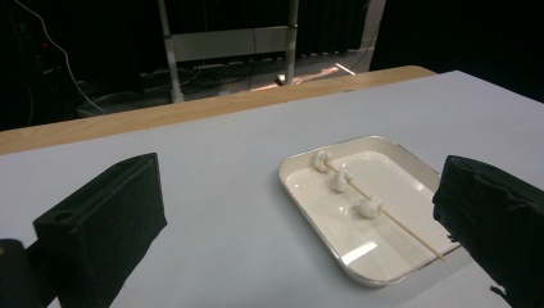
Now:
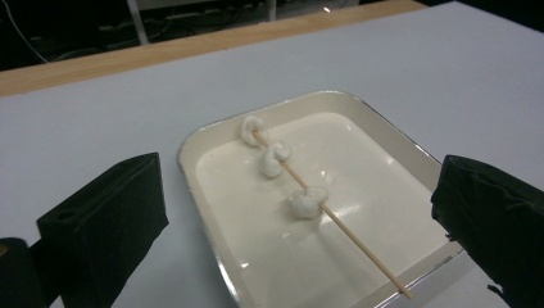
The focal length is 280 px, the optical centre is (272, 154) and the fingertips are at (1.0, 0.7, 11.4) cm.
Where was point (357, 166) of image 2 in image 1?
[397, 187]
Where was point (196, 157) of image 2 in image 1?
[286, 177]
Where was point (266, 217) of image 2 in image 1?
[341, 217]
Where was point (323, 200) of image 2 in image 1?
[381, 205]
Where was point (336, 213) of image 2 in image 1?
[391, 213]
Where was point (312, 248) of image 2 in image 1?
[374, 236]
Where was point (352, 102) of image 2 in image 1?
[389, 144]
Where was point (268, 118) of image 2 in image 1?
[333, 153]
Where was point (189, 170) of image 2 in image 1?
[284, 184]
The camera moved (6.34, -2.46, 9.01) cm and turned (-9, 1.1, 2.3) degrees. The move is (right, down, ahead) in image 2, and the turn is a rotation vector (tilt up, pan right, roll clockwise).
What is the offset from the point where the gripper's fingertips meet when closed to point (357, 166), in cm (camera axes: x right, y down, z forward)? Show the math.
In image 1: (397, 187)
Lens distortion: small, but there's too little parallax to triangulate reliably
Estimated depth ≈ 20.2 cm
Right of the camera = (x - centre x) · depth / focal length = (357 - 272) · 20.2 / 280 = 6.1 cm
Down from the camera = (y - centre y) · depth / focal length = (166 - 154) · 20.2 / 280 = 0.9 cm
Offset = (right, down, depth) - fingertips = (6.1, 0.9, 20.2) - (1.0, 0.7, 11.4) = (5.1, 0.2, 8.8) cm
Between the fingers? no
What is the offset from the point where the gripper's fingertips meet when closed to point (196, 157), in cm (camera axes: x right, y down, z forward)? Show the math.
In image 1: (286, 177)
Lens distortion: small
With the camera's turn undone = (286, 177) rotated by (9, -1.1, -2.3) degrees = (281, 132)
Parallax in x = 281 - 196 = 85 px
Pixels from centre = 281 - 272 = 9 px
Depth = (focal length · move right - pixels from centre · move ahead) / parallax = (280 · 6.34 - 9 · 9.01) / 85 = (1775.2 - 81.09) / 85 = 1694.11 / 85 = 19.9 cm
Right of the camera = (x - centre x) · depth / focal length = (196 - 272) · 19.9 / 280 = -5.4 cm
Down from the camera = (y - centre y) · depth / focal length = (157 - 154) · 19.9 / 280 = 0.2 cm
Offset = (right, down, depth) - fingertips = (-5.4, 0.2, 19.9) - (1.0, 0.7, 11.4) = (-6.4, -0.5, 8.5) cm
Between the fingers? no
